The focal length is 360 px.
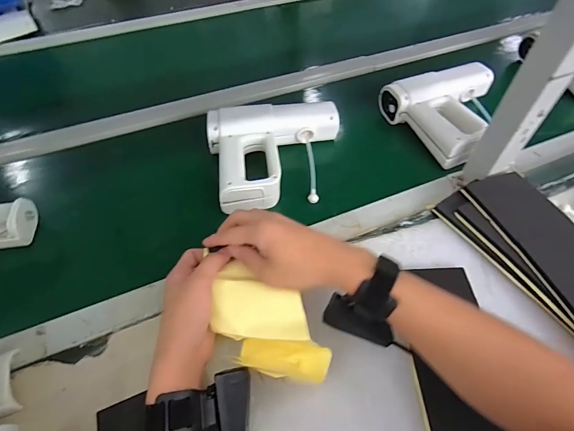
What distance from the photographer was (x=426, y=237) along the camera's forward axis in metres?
0.49

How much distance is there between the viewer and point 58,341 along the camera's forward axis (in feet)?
1.35

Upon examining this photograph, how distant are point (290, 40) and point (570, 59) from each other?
0.81 meters

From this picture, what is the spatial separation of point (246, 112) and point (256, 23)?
1.954 feet

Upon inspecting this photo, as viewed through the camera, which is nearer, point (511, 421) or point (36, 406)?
point (511, 421)

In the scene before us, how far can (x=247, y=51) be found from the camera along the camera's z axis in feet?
3.52

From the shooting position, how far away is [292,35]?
3.356 ft

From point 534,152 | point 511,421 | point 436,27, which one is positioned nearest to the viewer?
point 511,421

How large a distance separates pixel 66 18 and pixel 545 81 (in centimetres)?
107.8

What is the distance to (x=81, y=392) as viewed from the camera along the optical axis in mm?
382

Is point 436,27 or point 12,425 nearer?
point 12,425

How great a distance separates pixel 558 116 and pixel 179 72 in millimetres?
972

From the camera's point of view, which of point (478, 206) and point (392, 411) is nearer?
point (392, 411)

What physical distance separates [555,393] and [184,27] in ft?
3.57

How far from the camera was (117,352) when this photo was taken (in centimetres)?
41.1

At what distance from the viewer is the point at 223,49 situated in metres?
1.06

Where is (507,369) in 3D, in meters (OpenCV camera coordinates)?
(0.170, 0.118, 0.278)

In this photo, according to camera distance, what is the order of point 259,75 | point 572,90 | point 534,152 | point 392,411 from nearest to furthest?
point 392,411, point 534,152, point 572,90, point 259,75

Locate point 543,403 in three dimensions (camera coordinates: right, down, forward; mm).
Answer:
(187, 136, 263)

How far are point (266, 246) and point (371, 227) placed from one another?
196 mm

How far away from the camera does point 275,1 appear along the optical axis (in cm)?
93.4

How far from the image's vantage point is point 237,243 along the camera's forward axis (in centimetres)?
38.6

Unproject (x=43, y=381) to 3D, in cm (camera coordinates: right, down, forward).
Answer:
(-25.7, 17.4, 38.6)
